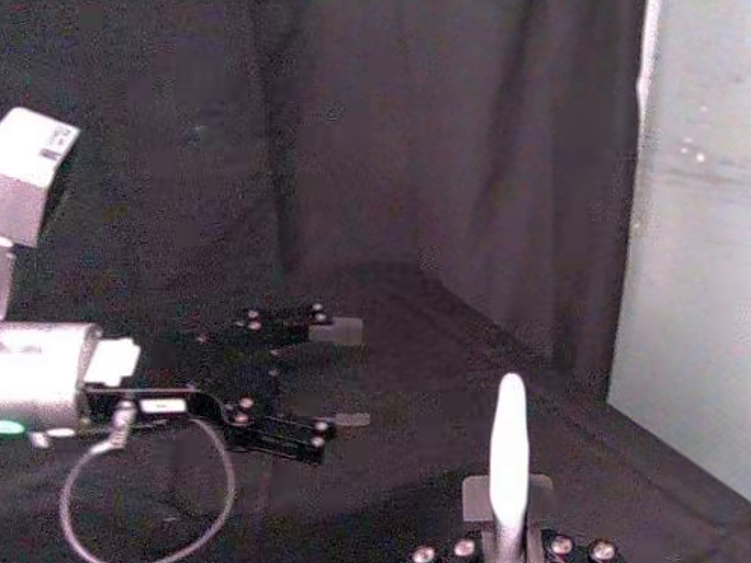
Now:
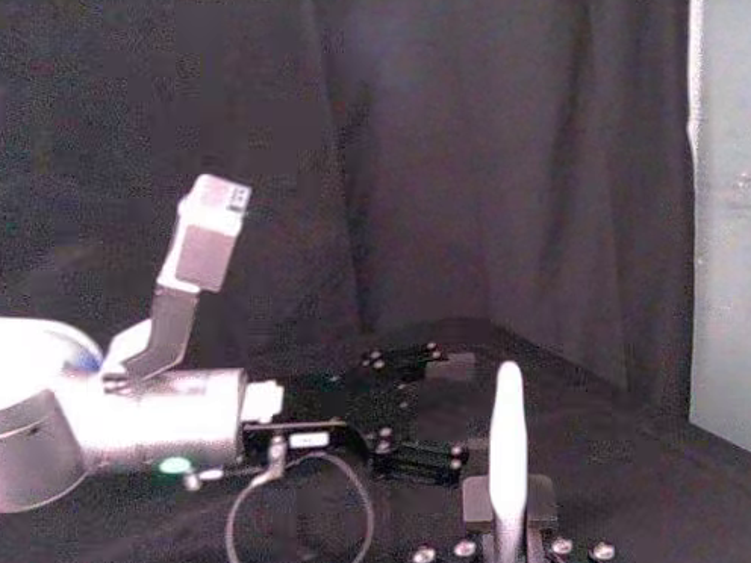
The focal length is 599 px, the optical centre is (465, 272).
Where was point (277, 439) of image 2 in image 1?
[126, 404]
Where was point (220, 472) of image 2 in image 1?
[70, 431]
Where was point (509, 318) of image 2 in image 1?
[439, 268]
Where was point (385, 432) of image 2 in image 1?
[246, 402]
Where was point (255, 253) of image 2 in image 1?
[164, 182]
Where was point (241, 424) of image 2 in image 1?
[84, 386]
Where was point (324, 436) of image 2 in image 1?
[180, 403]
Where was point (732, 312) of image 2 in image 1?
[661, 280]
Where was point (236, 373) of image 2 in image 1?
[84, 329]
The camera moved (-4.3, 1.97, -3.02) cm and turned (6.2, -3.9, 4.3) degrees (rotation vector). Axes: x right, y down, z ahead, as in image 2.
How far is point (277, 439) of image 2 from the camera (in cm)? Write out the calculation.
Match in image 1: (126, 404)
Lens distortion: small
With the camera's turn undone = (126, 404) rotated by (-6.2, 3.9, -4.3) degrees = (181, 492)
Parallax in x = 181 - 277 = -96 px
Pixels from centre = 181 - 465 = -284 px
Depth = (focal length * move right - pixels from centre * move ahead) / parallax = (599 * (-4.3) - (-284) * (-3.02)) / (-96) = (-2575.7 - 857.68) / (-96) = -3433.38 / (-96) = 35.8 cm
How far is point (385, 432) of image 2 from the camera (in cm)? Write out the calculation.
Match in image 1: (246, 402)
Lens distortion: small
With the camera's turn undone = (246, 402) rotated by (-6.2, 3.9, -4.3) degrees = (298, 483)
Parallax in x = 298 - 385 = -87 px
Pixels from centre = 298 - 465 = -167 px
Depth = (focal length * move right - pixels from centre * move ahead) / parallax = (599 * (-4.3) - (-167) * (-3.02)) / (-87) = (-2575.7 - 504.34) / (-87) = -3080.04 / (-87) = 35.4 cm
